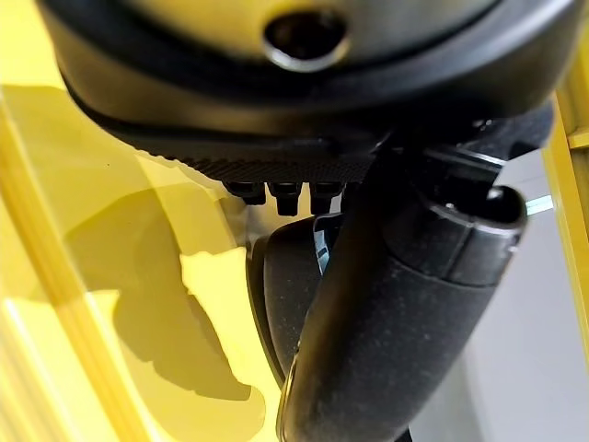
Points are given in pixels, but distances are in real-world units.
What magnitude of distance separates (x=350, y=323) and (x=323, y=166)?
39mm

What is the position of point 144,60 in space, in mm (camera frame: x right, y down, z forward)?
(-26, -28, 44)

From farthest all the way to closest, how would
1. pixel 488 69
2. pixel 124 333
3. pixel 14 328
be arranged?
1. pixel 124 333
2. pixel 14 328
3. pixel 488 69

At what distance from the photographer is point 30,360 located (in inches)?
3.54

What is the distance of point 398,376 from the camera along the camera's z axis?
6.7 cm

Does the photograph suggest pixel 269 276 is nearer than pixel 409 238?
No

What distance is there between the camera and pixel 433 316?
61 mm

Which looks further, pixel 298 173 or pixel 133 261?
pixel 133 261

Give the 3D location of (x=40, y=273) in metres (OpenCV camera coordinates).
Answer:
(-0.094, 0.013, 0.097)

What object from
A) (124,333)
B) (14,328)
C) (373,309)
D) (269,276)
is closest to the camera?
(373,309)

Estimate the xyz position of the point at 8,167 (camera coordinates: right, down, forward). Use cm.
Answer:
(-10.4, -2.4, 9.4)

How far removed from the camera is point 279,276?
0.16m

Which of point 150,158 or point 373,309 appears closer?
point 373,309

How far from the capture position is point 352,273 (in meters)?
0.07

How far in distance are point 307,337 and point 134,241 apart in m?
0.09

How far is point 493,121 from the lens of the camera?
0.05 meters

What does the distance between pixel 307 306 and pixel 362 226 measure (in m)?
0.10

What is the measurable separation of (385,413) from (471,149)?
0.07 metres

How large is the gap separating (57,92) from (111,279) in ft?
0.26

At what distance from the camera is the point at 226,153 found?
64 mm

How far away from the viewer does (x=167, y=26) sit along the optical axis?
0.135ft

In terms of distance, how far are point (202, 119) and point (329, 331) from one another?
56mm

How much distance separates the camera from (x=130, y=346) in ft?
0.38
